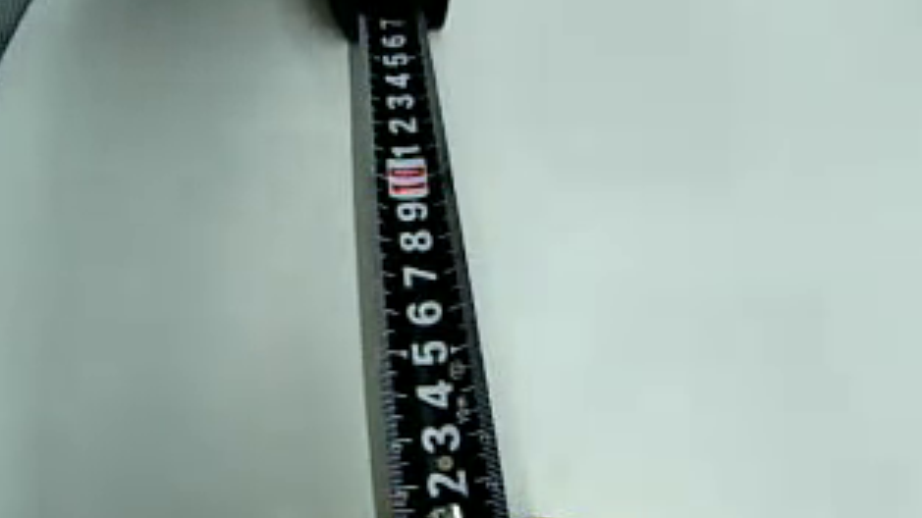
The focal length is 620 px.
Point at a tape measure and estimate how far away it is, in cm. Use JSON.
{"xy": [449, 516], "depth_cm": 11.7}
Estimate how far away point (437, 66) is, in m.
0.212
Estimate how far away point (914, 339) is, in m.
0.146
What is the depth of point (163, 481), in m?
0.131
